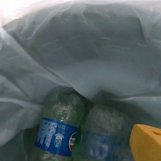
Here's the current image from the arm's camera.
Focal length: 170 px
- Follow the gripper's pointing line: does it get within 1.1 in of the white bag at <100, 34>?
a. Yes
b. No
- b
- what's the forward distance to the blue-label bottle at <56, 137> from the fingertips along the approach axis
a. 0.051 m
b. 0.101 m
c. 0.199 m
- b
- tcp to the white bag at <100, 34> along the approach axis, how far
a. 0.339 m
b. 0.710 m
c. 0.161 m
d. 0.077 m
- d
